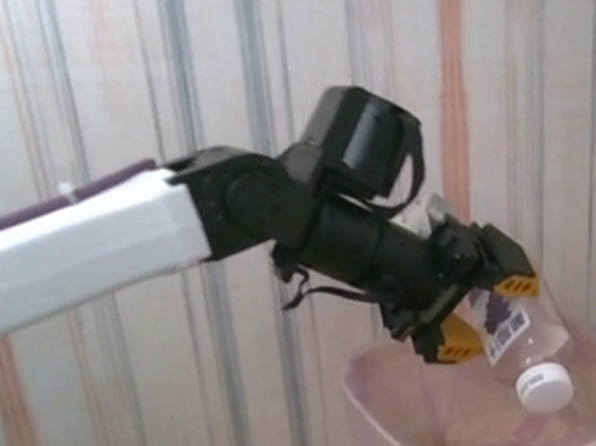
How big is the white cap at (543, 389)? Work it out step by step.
Physical size ≈ 4.0 cm
Endpoints: (520, 401), (569, 377)
Apparent size = √((569 - 520)² + (401 - 377)²) = 55 px
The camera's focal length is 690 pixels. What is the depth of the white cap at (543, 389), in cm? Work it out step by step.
Depth = focal length × physical size / apparent size = 690 × 4.0 / 55 = 50.2 cm
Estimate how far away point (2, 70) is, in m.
0.63
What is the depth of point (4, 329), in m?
0.38
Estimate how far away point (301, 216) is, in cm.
44.0
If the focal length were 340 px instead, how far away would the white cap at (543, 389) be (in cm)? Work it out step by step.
Depth = focal length × physical size / apparent size = 340 × 4.0 / 55 = 24.7 cm
